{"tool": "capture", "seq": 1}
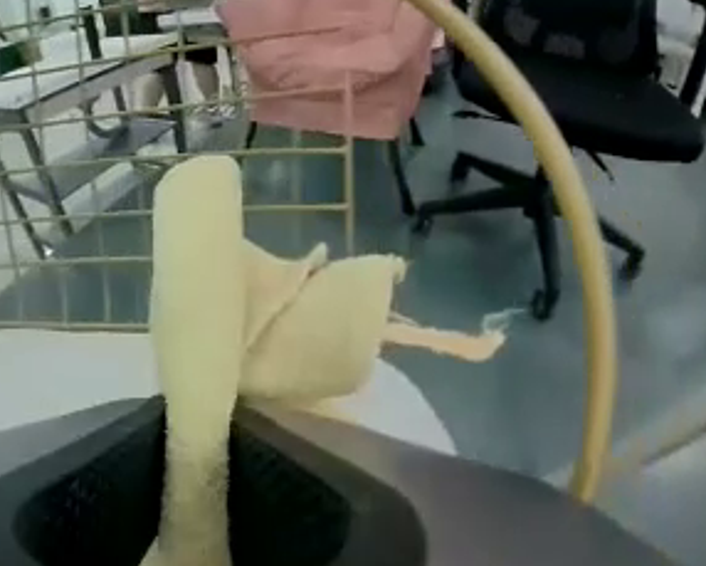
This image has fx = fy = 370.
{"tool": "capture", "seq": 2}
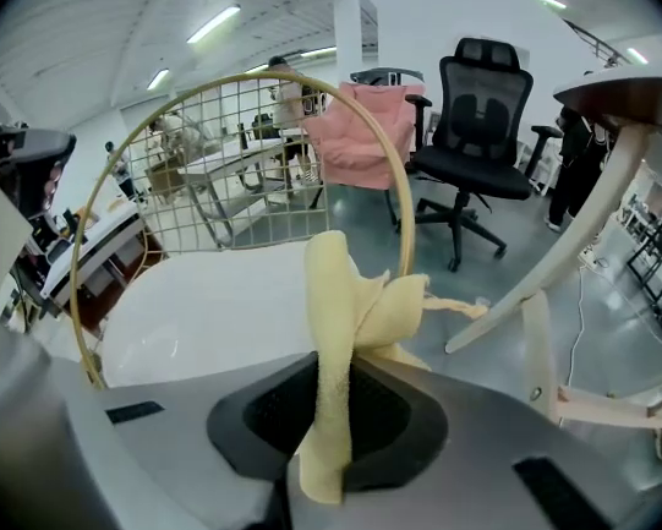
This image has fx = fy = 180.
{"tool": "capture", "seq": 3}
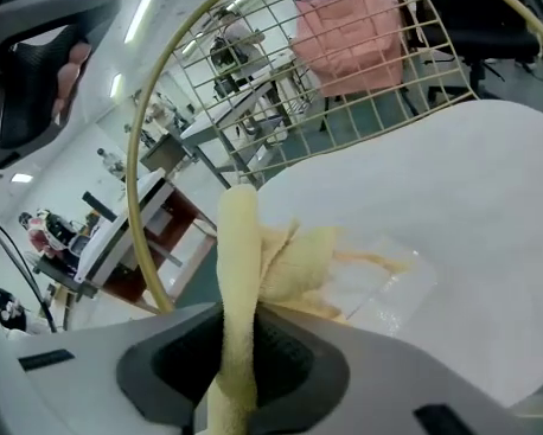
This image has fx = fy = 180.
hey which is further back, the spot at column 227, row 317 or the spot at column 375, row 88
the spot at column 375, row 88
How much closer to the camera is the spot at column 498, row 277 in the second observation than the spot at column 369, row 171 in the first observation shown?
57 centimeters
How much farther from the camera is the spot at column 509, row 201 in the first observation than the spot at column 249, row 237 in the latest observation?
95 centimeters
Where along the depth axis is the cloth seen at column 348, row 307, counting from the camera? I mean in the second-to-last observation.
~10 centimeters
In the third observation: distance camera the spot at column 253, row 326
~8 centimeters
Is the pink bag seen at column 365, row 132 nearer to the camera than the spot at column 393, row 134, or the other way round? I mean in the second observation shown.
the spot at column 393, row 134
